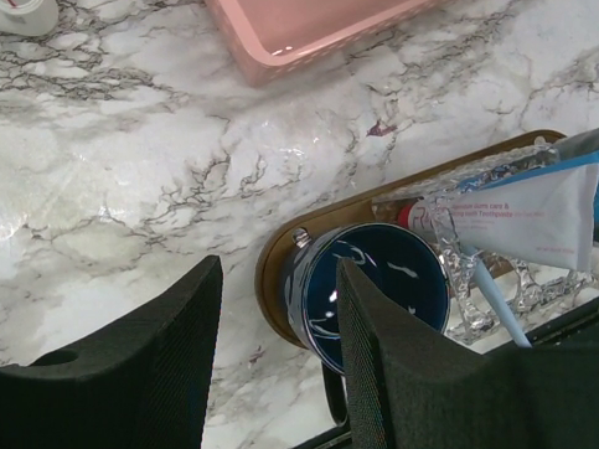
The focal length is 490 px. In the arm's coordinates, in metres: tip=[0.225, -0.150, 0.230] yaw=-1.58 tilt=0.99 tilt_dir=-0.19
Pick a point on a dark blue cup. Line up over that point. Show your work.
Dark blue cup: pixel (388, 252)
Going straight down, the gripper lands at: (214, 259)
Gap right in the image ≈ 0.102 m
Gap up in the image ≈ 0.004 m
Image right, in the arm's axes = (cos(yaw), sin(yaw)) = (cos(-1.58), sin(-1.58)) = (-0.009, -1.000)
Image up, in the arm's axes = (-sin(yaw), cos(yaw)) = (1.000, -0.009)
Move = gap right × image right + gap up × image up = 0.102 × (-0.009, -1.000) + 0.004 × (1.000, -0.009) = (0.003, -0.102) m
Target = tip + move = (0.225, -0.150) + (0.003, -0.102) = (0.228, -0.252) m
Length of the move = √(0.003² + (-0.102)²) = 0.102 m
Already lined up (within 0.02 m)? 0.102 ≥ 0.02, so no
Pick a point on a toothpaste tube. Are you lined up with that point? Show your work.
Toothpaste tube: pixel (537, 218)
Going straight down, the gripper lands at: (214, 259)
Gap right in the image ≈ 0.142 m
Gap up in the image ≈ 0.020 m
Image right, in the arm's axes = (cos(yaw), sin(yaw)) = (cos(-1.58), sin(-1.58)) = (-0.009, -1.000)
Image up, in the arm's axes = (-sin(yaw), cos(yaw)) = (1.000, -0.009)
Move = gap right × image right + gap up × image up = 0.142 × (-0.009, -1.000) + 0.020 × (1.000, -0.009) = (0.019, -0.142) m
Target = tip + move = (0.225, -0.150) + (0.019, -0.142) = (0.244, -0.292) m
Length of the move = √(0.019² + (-0.142)²) = 0.143 m
Lined up (within 0.02 m)? 0.143 ≥ 0.02, so no
